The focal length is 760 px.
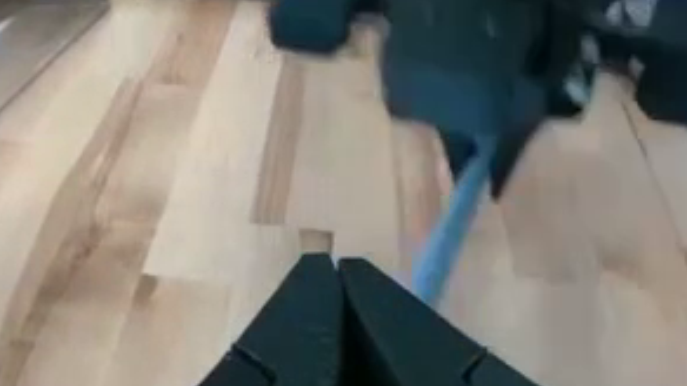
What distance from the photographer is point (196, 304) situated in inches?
13.38

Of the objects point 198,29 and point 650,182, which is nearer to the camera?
point 650,182

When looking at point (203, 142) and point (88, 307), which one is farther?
point (203, 142)

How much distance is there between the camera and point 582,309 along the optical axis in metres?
0.362

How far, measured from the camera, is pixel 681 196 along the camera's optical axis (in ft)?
1.443

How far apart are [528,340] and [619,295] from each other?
0.190 ft

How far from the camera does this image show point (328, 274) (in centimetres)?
10.0

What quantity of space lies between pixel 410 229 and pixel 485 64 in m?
0.167

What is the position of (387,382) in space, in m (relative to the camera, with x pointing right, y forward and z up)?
(0.004, 0.077, -0.019)

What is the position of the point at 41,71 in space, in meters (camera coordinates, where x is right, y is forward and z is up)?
(-0.199, 0.482, 0.080)

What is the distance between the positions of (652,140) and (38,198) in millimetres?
361

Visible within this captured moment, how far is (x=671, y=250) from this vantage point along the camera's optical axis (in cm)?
40.2

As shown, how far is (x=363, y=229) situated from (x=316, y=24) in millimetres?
114

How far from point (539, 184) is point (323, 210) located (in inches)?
4.91

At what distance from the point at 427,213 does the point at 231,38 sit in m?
0.217

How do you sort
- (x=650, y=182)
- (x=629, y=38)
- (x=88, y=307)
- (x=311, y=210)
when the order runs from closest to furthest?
(x=629, y=38)
(x=88, y=307)
(x=311, y=210)
(x=650, y=182)

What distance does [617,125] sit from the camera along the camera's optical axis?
49.0 cm

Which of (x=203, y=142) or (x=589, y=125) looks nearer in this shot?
(x=203, y=142)

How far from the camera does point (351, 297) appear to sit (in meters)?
0.092

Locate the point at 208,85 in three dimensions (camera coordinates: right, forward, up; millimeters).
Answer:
(-88, 487, 70)

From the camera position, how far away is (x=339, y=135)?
456 millimetres

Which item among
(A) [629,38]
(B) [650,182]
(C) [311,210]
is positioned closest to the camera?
(A) [629,38]

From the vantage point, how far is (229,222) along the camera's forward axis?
385 millimetres
